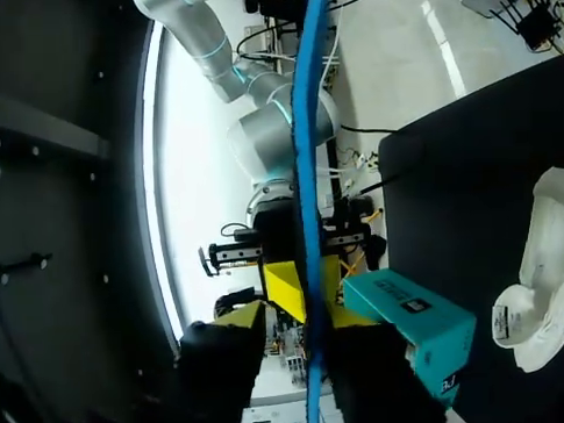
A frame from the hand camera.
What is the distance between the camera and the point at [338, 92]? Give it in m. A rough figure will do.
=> I'd estimate 2.81 m.
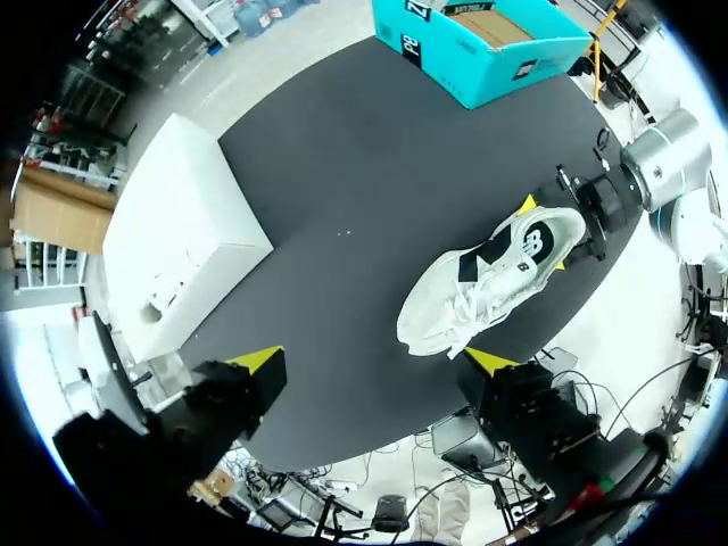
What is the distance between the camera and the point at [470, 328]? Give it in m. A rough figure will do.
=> I'd estimate 0.25 m.
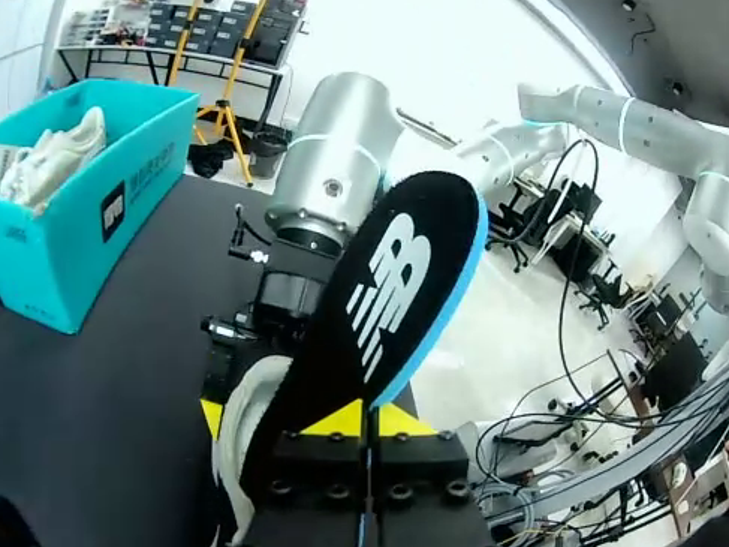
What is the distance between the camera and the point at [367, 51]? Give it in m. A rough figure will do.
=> I'd estimate 2.32 m.
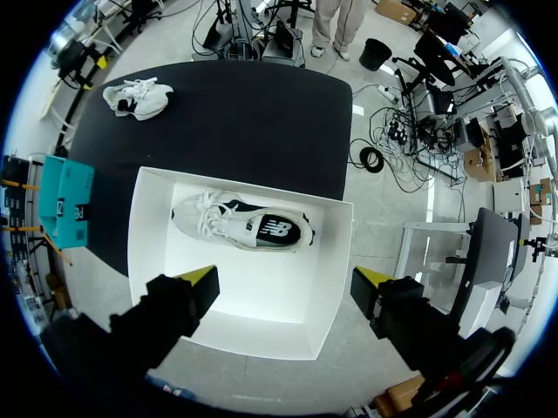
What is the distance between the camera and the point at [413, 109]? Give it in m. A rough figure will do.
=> I'd estimate 1.18 m.
